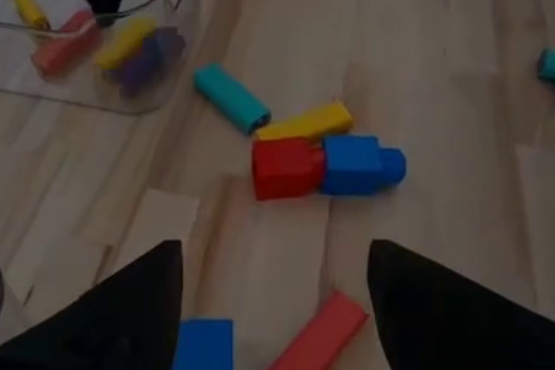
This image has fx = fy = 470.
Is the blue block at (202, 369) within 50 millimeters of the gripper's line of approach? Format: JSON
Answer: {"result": false}
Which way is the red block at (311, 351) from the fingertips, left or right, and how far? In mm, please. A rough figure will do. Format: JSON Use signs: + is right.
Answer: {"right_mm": 32}
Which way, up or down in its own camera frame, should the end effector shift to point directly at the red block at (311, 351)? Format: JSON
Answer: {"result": "down"}
